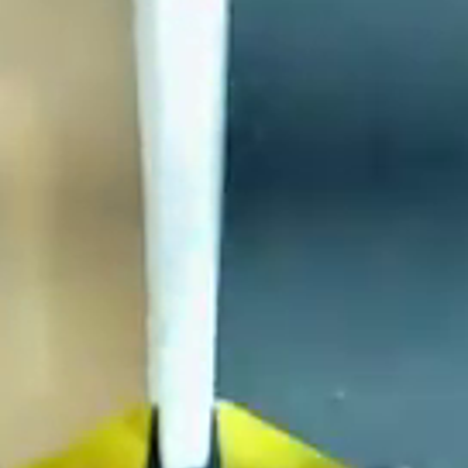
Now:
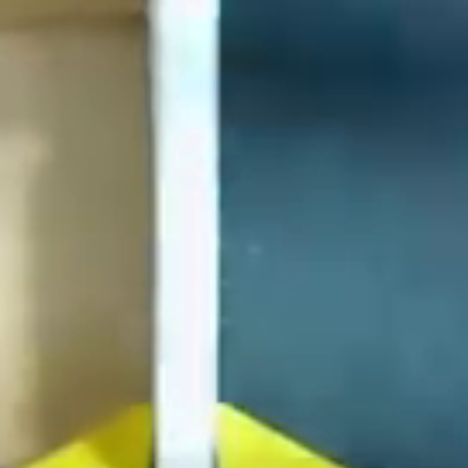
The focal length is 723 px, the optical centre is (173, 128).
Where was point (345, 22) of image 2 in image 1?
[373, 60]
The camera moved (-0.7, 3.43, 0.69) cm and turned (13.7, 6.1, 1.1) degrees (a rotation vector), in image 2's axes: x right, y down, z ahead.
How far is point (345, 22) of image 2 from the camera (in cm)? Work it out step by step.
Same point in image 1: (373, 60)
Lens distortion: too large to triangulate
Depth ~ 11.5 cm
